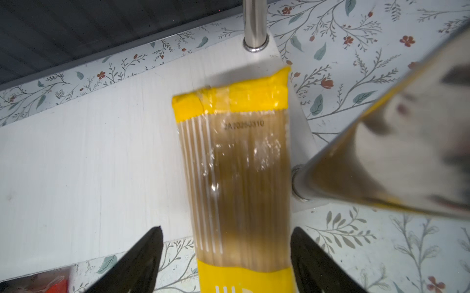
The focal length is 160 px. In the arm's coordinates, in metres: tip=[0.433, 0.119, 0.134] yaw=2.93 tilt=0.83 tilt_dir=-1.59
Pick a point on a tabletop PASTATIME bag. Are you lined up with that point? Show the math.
Tabletop PASTATIME bag: pixel (229, 244)
Where the gripper would land if lowered vertically: (231, 230)
Error right in the image ≈ -0.001 m
Error up in the image ≈ -0.008 m
Image right, in the arm's axes = (cos(yaw), sin(yaw)) = (cos(2.93), sin(2.93)) = (-0.978, 0.210)
Image up, in the arm's axes = (-sin(yaw), cos(yaw)) = (-0.210, -0.978)
Move = error right × image right + error up × image up = -0.001 × (-0.978, 0.210) + (-0.008) × (-0.210, -0.978) = (0.003, 0.008) m
Target = tip + move = (0.433, 0.119) + (0.003, 0.008) = (0.436, 0.127) m
Distance to move = √(0.003² + 0.008²) = 0.009 m
Lined up (within 0.02 m)? 0.009 < 0.02, so yes
